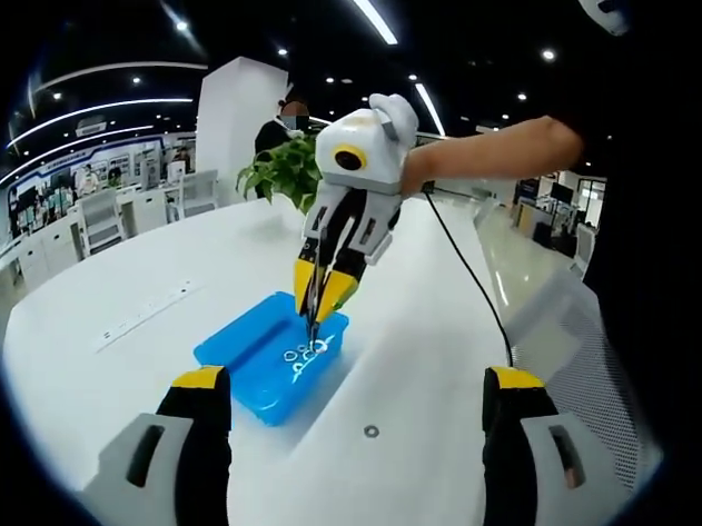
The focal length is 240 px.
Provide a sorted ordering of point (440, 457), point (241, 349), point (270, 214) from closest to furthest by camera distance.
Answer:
1. point (440, 457)
2. point (241, 349)
3. point (270, 214)

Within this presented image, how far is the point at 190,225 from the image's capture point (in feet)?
2.594

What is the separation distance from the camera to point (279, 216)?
3.080ft

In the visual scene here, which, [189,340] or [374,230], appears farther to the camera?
[189,340]

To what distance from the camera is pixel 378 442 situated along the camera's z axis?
18.9cm

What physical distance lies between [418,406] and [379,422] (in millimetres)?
52

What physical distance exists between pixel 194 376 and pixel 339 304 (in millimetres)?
132

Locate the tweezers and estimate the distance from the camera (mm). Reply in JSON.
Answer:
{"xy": [313, 315], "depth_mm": 198}

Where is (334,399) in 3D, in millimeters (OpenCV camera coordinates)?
(-20, 158, 238)

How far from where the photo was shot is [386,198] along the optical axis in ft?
0.679

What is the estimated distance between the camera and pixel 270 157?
2.354 ft

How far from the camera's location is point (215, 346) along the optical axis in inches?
9.30

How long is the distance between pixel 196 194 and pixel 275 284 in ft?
7.973

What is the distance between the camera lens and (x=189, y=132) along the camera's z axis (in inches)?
152.87

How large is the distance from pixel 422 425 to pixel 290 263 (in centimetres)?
44.9

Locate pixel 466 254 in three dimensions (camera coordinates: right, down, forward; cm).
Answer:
(38.3, -3.0, 71.2)

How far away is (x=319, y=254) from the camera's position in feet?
0.685
